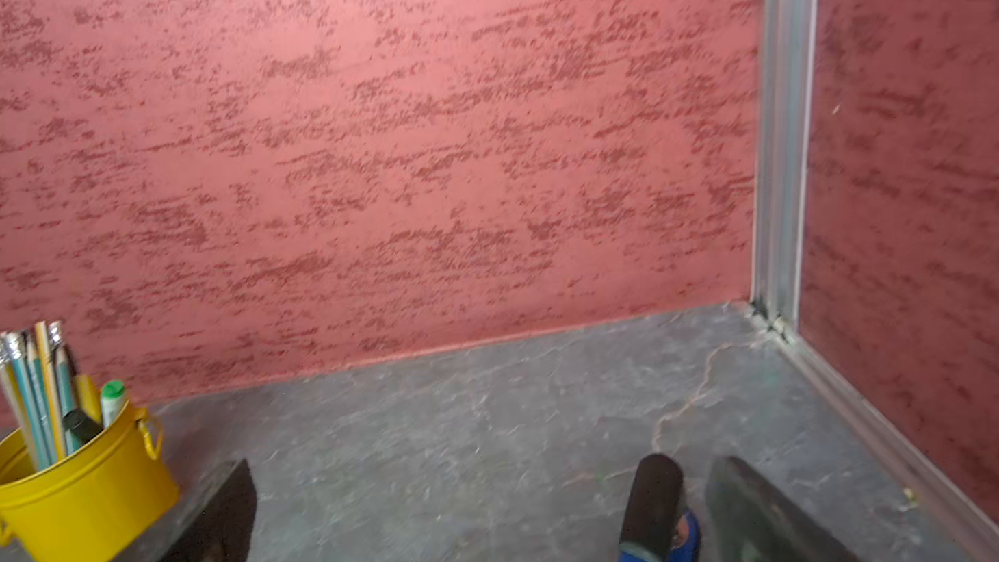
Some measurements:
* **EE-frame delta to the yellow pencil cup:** 11 in to the left / 9 in down / 6 in forward
